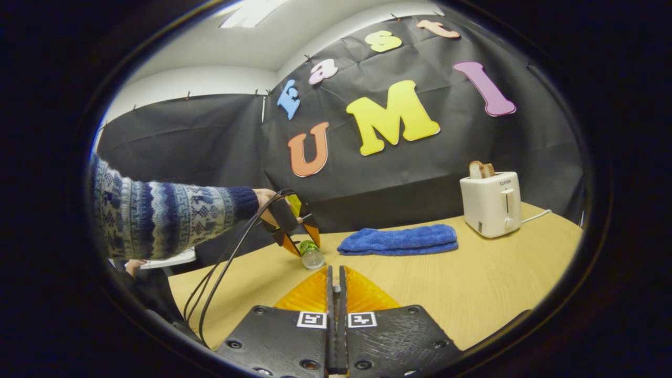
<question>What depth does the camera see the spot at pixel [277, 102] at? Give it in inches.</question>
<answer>44.2</answer>
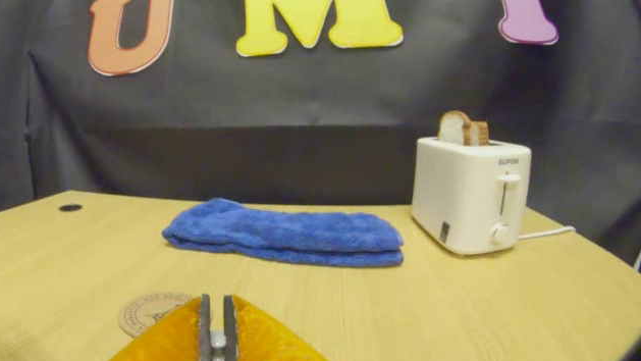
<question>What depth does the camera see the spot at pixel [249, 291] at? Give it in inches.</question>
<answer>13.5</answer>
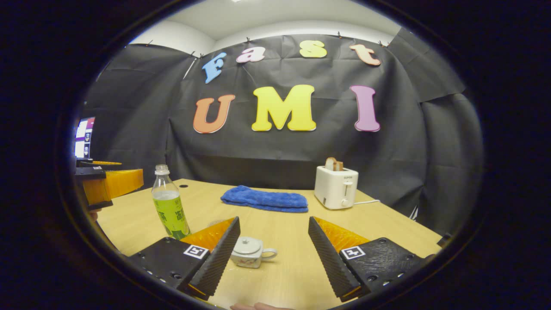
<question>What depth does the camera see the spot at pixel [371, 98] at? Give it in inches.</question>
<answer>22.4</answer>
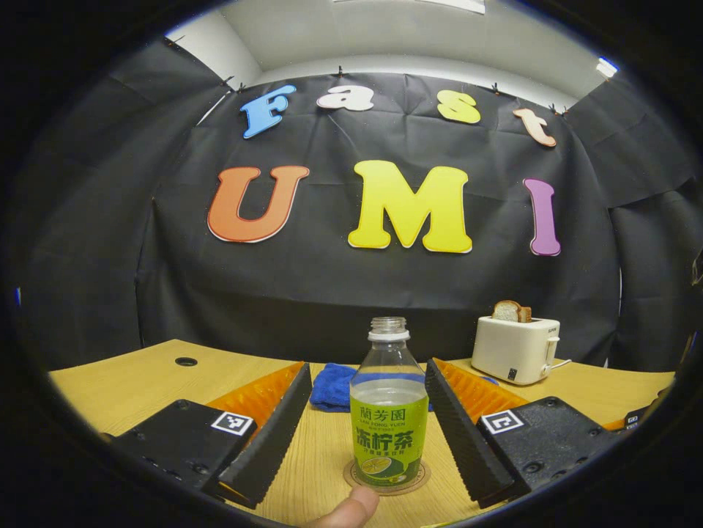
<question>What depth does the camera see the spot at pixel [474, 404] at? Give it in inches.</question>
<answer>3.1</answer>
